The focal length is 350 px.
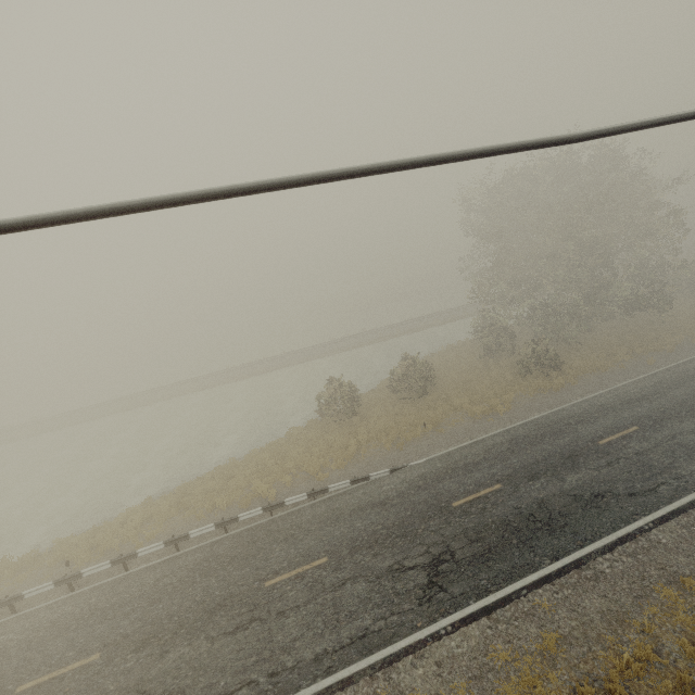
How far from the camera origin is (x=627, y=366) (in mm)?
22500

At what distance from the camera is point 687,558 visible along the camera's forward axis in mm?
9945

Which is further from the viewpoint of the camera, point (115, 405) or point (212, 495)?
point (115, 405)

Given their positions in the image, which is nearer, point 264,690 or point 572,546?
point 264,690

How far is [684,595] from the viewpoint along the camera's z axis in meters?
9.06

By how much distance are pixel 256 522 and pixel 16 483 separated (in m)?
25.8

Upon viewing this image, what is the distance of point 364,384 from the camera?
102 feet

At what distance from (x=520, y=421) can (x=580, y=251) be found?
14.7 m

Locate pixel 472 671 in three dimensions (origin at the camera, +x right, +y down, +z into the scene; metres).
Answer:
(3.06, 7.91, 8.48)

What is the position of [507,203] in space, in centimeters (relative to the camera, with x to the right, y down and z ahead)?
(1186, -1066, 2573)

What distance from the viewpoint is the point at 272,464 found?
20281 mm

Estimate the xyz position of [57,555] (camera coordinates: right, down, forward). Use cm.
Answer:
(-1338, 957, 1600)

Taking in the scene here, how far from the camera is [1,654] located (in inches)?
456

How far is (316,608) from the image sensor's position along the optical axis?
10680mm

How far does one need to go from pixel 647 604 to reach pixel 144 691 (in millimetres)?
13608

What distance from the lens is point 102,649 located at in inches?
429

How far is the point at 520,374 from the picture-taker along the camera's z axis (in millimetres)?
24484

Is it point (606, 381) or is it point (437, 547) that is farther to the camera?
point (606, 381)

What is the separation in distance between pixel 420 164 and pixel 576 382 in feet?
78.3

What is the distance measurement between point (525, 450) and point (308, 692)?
12.3m

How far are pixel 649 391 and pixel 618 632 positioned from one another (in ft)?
47.4

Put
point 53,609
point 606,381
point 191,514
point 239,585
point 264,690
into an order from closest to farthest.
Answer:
1. point 264,690
2. point 239,585
3. point 53,609
4. point 191,514
5. point 606,381

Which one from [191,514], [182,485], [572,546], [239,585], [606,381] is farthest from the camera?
[606,381]
